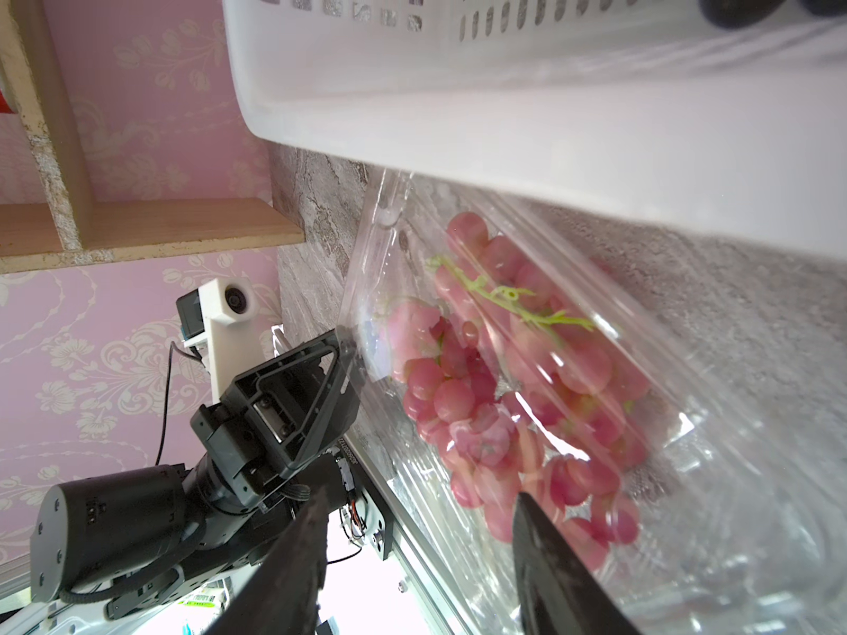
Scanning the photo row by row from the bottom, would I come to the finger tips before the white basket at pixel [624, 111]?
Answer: Yes.
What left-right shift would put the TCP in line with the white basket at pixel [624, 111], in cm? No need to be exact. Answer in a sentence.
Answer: The horizontal offset in the image from the tool tip to the white basket at pixel [624, 111] is 2 centimetres to the right.
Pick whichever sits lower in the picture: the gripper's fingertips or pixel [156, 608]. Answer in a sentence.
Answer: In the picture, pixel [156, 608] appears lower than the gripper's fingertips.
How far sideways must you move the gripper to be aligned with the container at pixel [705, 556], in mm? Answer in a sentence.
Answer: To line the gripper up with the container at pixel [705, 556], it needs to move 113 millimetres to the right.
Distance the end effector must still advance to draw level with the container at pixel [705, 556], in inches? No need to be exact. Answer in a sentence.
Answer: The approach depth from the fingertips to the container at pixel [705, 556] is about 1 inch.
